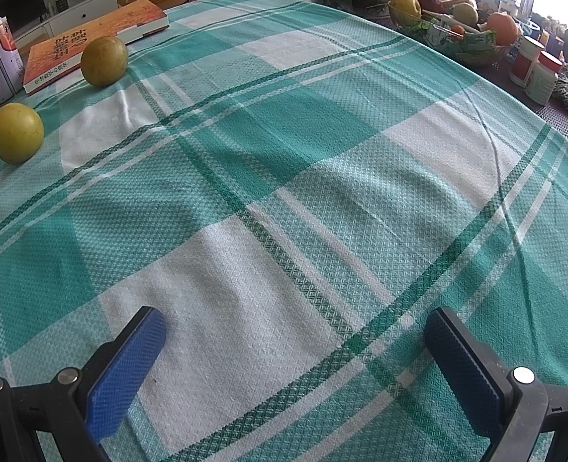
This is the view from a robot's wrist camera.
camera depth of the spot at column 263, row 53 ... 239 mm
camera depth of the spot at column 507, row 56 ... 388 mm
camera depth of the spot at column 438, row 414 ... 86 mm
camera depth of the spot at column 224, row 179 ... 153 mm
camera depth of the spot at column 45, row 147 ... 182 mm
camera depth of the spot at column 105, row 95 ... 214 mm
